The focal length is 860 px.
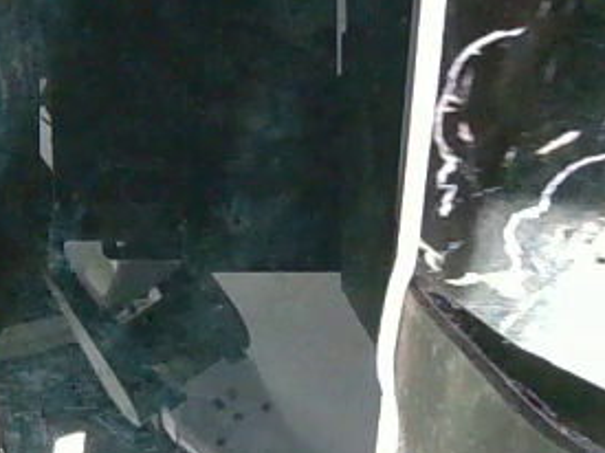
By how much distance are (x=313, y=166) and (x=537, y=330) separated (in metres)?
0.070

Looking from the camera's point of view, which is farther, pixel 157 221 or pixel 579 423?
pixel 157 221

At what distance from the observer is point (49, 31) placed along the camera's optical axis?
11.5 centimetres

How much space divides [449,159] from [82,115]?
0.243ft

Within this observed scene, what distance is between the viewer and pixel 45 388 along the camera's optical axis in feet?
0.481

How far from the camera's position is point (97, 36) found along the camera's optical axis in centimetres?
11.6

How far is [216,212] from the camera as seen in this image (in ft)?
0.432

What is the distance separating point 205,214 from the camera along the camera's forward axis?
0.132 metres

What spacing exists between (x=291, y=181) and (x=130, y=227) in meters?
0.026

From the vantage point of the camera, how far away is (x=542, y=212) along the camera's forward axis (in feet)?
0.533

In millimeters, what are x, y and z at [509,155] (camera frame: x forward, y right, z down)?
(160, 37, -13)

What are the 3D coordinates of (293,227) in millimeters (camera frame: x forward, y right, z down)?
(134, -2, 0)

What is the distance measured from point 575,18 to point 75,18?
0.081 metres

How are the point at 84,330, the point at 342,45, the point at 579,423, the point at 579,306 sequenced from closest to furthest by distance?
the point at 579,423 < the point at 342,45 < the point at 84,330 < the point at 579,306

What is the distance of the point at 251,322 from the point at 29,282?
3.7cm

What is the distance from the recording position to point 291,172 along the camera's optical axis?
0.129 m

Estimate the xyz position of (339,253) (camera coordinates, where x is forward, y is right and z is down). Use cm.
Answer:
(13.7, 0.5, 0.4)

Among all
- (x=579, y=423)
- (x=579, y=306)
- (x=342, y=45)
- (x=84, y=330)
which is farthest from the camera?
(x=579, y=306)

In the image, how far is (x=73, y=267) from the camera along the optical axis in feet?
0.442

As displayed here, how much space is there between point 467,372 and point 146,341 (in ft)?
0.185

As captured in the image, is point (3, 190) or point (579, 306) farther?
point (579, 306)

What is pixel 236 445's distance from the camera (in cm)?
15.6

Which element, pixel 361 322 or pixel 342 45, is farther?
pixel 361 322
